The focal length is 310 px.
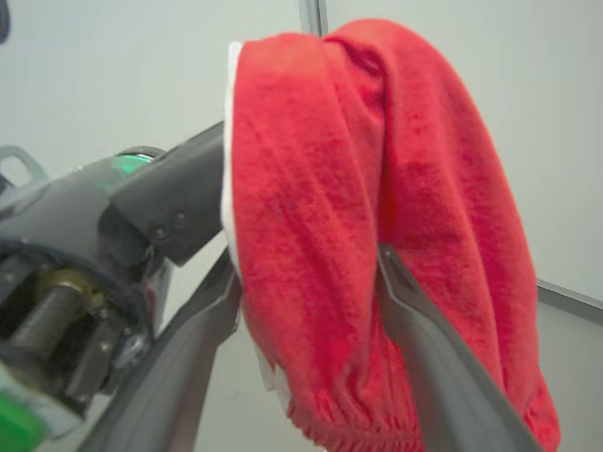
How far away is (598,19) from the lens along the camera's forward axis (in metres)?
0.464

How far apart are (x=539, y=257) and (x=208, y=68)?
2.754 ft

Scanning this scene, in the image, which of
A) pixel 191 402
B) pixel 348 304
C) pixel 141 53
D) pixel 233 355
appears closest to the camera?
pixel 191 402

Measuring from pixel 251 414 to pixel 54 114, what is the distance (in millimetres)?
670

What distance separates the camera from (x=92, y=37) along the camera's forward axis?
0.504 m

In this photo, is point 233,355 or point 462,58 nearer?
point 462,58

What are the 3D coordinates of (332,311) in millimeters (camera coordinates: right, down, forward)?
(9, 26, 92)

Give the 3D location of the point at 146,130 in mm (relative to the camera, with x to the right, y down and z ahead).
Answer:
(-310, -191, 606)

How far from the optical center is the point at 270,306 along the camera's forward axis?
0.089 meters

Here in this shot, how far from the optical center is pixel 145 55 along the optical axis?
562 mm

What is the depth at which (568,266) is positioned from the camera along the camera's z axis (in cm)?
65.4

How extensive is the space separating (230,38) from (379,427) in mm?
731

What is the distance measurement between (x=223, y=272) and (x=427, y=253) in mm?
64

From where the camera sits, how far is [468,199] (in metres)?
0.098

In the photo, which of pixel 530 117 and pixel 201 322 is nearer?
pixel 201 322

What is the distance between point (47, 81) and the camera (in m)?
0.484

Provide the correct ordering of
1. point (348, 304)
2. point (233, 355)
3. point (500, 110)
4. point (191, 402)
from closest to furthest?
point (191, 402) < point (348, 304) < point (500, 110) < point (233, 355)

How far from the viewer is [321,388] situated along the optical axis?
99mm

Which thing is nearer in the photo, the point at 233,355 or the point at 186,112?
the point at 186,112

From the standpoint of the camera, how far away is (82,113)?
0.530 m

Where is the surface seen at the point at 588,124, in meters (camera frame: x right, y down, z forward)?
(0.512, -0.181, 0.532)

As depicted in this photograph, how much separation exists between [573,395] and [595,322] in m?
0.190

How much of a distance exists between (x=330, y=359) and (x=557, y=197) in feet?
2.413
